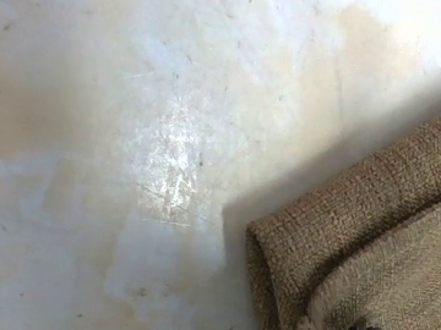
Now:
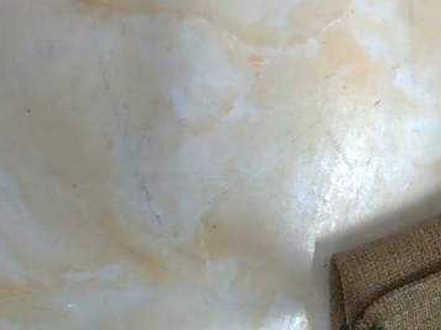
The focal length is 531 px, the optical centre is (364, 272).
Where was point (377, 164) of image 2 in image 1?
[265, 4]
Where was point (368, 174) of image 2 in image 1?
[252, 18]
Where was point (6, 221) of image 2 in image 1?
out of view
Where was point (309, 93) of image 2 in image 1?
out of view
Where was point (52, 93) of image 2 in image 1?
out of view
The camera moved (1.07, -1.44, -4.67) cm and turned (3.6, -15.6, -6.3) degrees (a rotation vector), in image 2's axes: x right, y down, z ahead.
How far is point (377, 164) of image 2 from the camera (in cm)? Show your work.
In image 1: (265, 4)
Lens distortion: small
Corrected for the turn = (265, 4) rotated by (-3.6, 15.6, 6.3) degrees = (438, 45)
Parallax in y = 45 − 164 = -119 px
Pixels from centre = 45 − 272 = -227 px
Depth = (focal length × move down − pixels from centre × move ahead) ÷ parallax = (531 × (-1.44) − (-227) × (-4.67)) ÷ (-119) = (-764.64 − 1060.09) ÷ (-119) = -1824.73 ÷ (-119) = 15.3 cm
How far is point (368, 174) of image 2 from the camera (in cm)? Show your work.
In image 1: (252, 18)
Lens distortion: small
Corrected for the turn = (252, 18) rotated by (-3.6, 15.6, 6.3) degrees = (425, 58)
Parallax in y = 58 − 174 = -116 px
Pixels from centre = 58 − 272 = -214 px
Depth = (focal length × move down − pixels from centre × move ahead) ÷ parallax = (531 × (-1.44) − (-214) × (-4.67)) ÷ (-116) = (-764.64 − 999.38) ÷ (-116) = -1764.02 ÷ (-116) = 15.2 cm
